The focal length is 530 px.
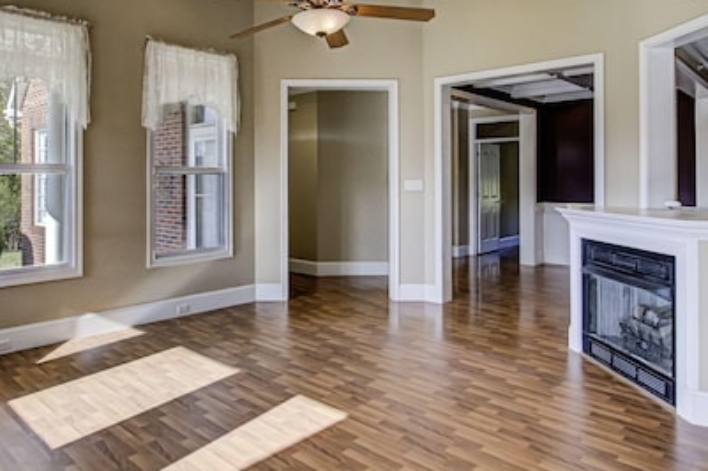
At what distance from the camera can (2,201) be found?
11.9ft

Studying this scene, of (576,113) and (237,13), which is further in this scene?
(576,113)

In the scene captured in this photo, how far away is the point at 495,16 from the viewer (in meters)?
5.02

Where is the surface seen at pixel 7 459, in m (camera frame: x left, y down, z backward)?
(1.60, 1.03, -2.37)

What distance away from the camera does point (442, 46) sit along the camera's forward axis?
211 inches

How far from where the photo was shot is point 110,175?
4178 millimetres

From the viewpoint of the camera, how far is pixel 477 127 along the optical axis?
32.2 feet

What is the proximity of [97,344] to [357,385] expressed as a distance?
208cm

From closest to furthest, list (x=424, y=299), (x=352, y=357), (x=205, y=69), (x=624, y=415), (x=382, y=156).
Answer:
(x=624, y=415) → (x=352, y=357) → (x=205, y=69) → (x=424, y=299) → (x=382, y=156)

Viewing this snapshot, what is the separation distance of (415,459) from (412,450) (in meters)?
0.08

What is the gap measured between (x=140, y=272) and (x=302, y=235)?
325 cm

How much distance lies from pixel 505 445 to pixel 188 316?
10.2 ft

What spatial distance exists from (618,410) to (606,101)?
2488 mm

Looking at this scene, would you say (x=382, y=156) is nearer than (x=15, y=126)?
No

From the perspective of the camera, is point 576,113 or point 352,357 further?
point 576,113

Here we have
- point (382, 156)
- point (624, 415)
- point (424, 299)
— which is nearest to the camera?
point (624, 415)

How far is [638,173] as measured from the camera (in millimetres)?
4331

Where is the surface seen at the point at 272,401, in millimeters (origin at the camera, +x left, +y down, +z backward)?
(492, 955, -3149)

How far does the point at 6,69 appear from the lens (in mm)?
3379

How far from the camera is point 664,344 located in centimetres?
341

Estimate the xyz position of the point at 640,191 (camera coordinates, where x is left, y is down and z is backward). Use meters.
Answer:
(-2.17, -0.36, -4.33)

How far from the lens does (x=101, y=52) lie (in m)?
4.00

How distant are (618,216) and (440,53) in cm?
267
